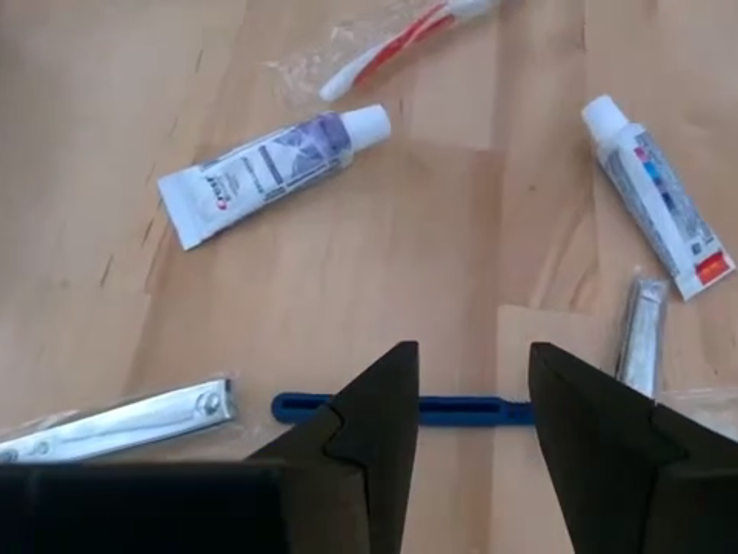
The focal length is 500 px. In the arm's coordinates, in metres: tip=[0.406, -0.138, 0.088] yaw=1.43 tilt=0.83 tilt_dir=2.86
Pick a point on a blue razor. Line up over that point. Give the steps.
Blue razor: at (458, 411)
Going straight down, the gripper lands at: (426, 438)
Offset right in the picture ≈ 0.012 m
Offset up in the picture ≈ 0.010 m
Picture right, in the arm's axes = (cos(yaw), sin(yaw)) = (cos(1.43), sin(1.43)) = (0.140, 0.990)
Picture up, in the arm's axes = (-sin(yaw), cos(yaw)) = (-0.990, 0.140)
Move = offset right * picture right + offset up * picture up = 0.012 * (0.140, 0.990) + 0.010 * (-0.990, 0.140) = (-0.008, 0.013) m
Goal = tip + move = (0.406, -0.138) + (-0.008, 0.013) = (0.398, -0.125) m
Distance to move = sqrt((-0.008)^2 + 0.013^2) = 0.015 m
Lined up already (within 0.02 m)? 0.015 < 0.02, so yes
